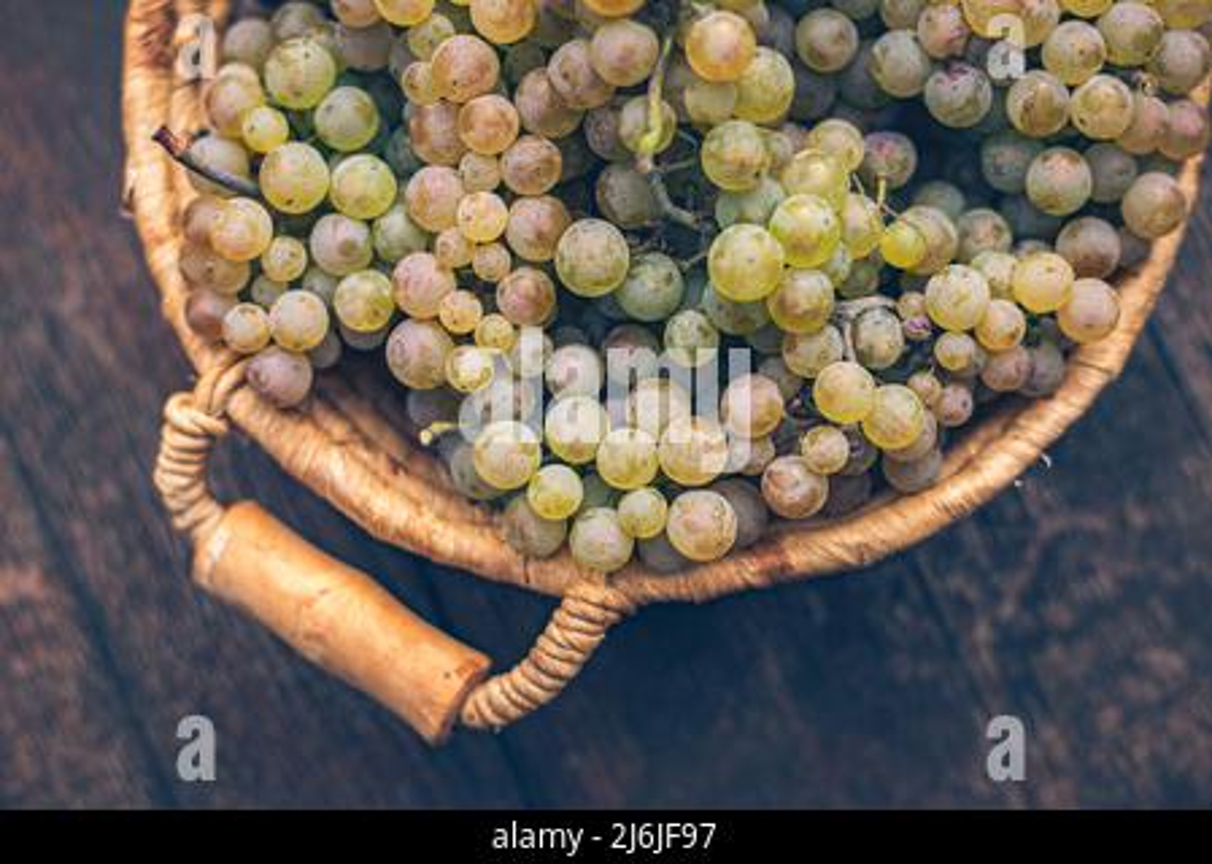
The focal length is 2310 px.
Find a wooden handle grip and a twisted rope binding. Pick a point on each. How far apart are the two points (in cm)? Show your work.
Wooden handle grip: at (338, 619), depth: about 54.4 cm
Twisted rope binding: at (195, 449), depth: about 53.9 cm
Difference across the image: about 5.2 cm
Depth difference = 54.4 - 53.9 = 0.5 cm
Total distance = sqrt(difference across the image^2 + depth difference^2) = sqrt(5.2^2 + 0.5^2) = 5.2 cm
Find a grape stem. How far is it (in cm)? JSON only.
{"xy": [198, 168], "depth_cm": 52.3}
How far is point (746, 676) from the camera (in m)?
0.612
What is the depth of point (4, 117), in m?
0.612
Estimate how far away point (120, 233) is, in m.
0.615
